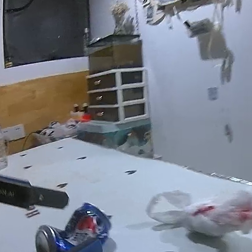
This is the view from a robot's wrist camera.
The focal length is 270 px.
### The can @ <74, 229> — depth? I need it in centimetres. Just the number.
34.8

### Point <65, 140> is how far from the camera? I need it in centimetres. Just the number.
122.8

### Judging from the image, how far is point <42, 238> from the can @ <74, 229>? I need it in centimetres. Just the number.
5.8

### Which is nearer to the camera, would you say: point <112, 37> or point <247, 140>?
point <247, 140>

### Is point <57, 178> in excess of 32 centimeters from the lens?
Yes.

